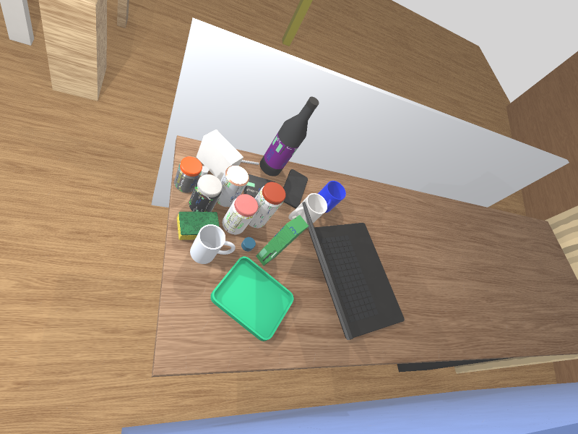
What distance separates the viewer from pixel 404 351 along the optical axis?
100.6 centimetres

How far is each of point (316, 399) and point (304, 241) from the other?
3.560 feet

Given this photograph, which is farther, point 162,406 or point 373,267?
point 162,406

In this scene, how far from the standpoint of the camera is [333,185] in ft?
3.644

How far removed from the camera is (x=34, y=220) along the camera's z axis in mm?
1527

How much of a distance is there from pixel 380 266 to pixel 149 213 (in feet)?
4.120

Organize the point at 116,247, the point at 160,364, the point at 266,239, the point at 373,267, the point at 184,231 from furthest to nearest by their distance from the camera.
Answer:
the point at 116,247, the point at 373,267, the point at 266,239, the point at 184,231, the point at 160,364

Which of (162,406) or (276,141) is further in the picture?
(162,406)

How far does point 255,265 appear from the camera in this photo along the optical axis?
2.974ft

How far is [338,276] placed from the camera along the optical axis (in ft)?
3.325

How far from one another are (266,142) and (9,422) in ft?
4.608

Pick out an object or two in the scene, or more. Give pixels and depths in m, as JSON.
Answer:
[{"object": "jar", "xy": [240, 214], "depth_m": 0.851}, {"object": "laptop", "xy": [355, 278], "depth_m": 1.040}, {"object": "bottle", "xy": [287, 139], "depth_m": 0.963}]

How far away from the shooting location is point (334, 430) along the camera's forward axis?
47.5cm

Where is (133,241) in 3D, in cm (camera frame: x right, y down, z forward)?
(-77.9, 12.1, 167.5)

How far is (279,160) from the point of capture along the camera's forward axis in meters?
1.037

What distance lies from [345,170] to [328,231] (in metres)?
0.671

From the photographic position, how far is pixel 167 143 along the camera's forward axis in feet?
4.594

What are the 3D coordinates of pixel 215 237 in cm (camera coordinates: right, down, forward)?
(-18.7, 5.3, 85.5)
